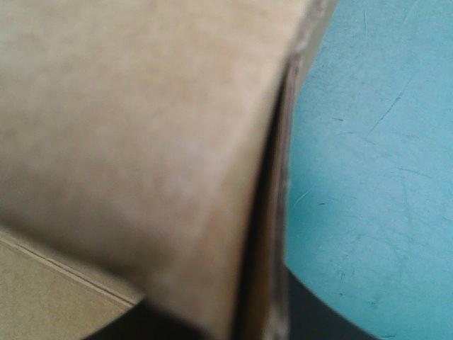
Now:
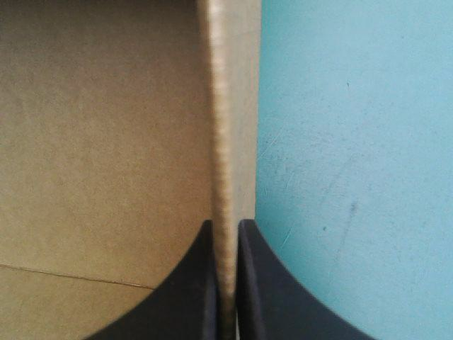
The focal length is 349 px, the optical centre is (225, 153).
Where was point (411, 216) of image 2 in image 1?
out of view
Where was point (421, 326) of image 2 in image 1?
out of view
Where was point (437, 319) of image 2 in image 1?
out of view
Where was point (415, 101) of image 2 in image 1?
out of view
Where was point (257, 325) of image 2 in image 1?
on the gripper
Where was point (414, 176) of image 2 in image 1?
out of view
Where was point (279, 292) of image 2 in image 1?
on the gripper
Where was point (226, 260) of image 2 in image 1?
moved
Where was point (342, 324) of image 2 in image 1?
on the gripper
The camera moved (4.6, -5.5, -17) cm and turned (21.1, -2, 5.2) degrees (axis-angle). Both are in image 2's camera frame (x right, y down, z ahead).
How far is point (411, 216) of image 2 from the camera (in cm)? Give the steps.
Same point in image 1: out of view, so can't triangulate
Depth by eye ≈ 35.7 cm
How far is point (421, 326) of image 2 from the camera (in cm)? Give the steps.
Same point in image 1: out of view, so can't triangulate
Depth by eye ≈ 32.7 cm
